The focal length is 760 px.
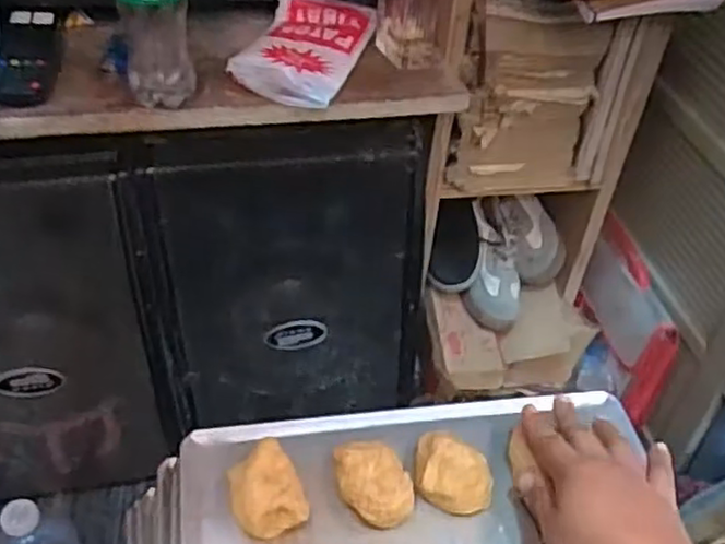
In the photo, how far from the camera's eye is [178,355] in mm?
825

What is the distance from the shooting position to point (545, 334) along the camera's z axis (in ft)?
3.231

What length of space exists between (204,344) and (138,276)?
0.120 meters

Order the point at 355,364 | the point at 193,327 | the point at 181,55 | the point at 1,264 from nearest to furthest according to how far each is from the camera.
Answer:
the point at 181,55 < the point at 1,264 < the point at 193,327 < the point at 355,364

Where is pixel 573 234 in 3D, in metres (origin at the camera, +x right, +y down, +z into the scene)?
(0.271, -0.048, 0.977)

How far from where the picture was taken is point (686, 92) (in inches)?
33.34

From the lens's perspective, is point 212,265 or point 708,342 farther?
point 708,342

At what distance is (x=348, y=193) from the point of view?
30.15 inches

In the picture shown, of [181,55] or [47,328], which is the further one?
[47,328]

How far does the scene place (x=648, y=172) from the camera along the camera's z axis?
0.966 metres

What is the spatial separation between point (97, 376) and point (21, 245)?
0.562 ft

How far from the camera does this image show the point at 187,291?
31.05 inches

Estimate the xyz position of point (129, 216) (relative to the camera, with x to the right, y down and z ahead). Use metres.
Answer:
(-0.220, -0.052, 0.722)

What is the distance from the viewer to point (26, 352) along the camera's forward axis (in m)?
0.785

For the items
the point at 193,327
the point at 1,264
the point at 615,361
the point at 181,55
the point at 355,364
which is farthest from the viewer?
the point at 615,361

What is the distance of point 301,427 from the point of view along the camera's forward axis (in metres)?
0.532

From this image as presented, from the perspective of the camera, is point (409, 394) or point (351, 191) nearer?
point (351, 191)

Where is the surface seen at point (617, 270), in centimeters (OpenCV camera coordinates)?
(32.4, -0.2, 96.7)

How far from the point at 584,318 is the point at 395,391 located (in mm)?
295

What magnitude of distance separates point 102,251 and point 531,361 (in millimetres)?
543

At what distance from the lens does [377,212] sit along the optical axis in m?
0.779

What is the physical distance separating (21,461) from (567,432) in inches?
26.03

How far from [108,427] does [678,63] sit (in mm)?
762
